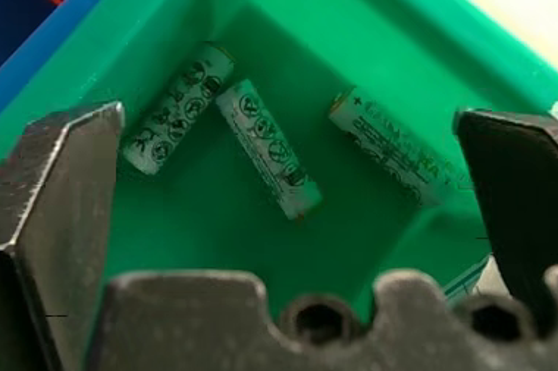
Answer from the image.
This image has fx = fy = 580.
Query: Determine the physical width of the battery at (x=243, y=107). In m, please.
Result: 0.012 metres.
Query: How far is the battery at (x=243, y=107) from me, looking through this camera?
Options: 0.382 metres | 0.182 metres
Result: 0.182 metres
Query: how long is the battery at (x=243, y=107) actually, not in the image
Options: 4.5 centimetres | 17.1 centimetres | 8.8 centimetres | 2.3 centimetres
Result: 4.5 centimetres
